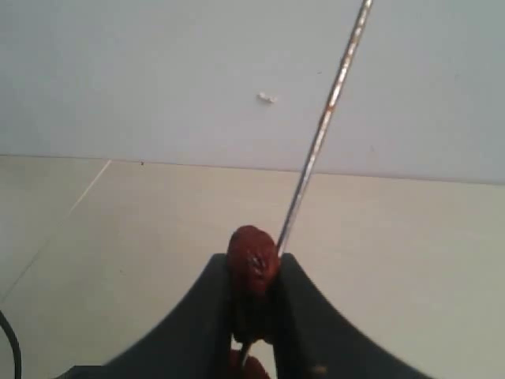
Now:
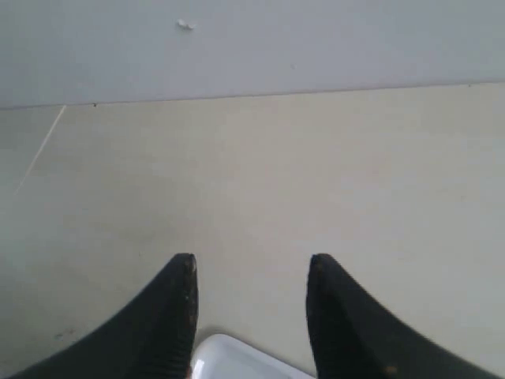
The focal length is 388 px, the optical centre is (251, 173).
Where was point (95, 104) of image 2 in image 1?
[142, 163]
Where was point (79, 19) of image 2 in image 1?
[155, 81]
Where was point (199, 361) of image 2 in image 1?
out of view
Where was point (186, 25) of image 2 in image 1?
[268, 98]
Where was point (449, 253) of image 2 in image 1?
out of view
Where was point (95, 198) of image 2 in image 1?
[132, 261]
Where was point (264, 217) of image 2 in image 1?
hidden
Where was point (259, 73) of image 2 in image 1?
[331, 152]
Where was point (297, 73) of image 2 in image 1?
[376, 157]
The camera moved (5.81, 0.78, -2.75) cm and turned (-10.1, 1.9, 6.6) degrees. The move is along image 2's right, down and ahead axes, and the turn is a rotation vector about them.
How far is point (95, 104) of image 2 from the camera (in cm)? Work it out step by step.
Match in image 1: (142, 163)
Lens distortion: small
With the camera's turn undone = (142, 163) rotated by (10.1, -1.9, -6.6) degrees = (121, 107)
Shift in x = 121 - 95 = 26 px
Pixels from centre = 121 - 251 = -130 px
Depth = (focal length × move right - pixels from centre × move ahead) / shift = (388 × 5.81 - (-130) × (-2.75)) / 26 = (2254.28 - 357.5) / 26 = 1896.78 / 26 = 73.0 cm
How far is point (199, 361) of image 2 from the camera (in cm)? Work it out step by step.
Match in image 1: out of view, so can't triangulate
Depth ≈ 34.9 cm
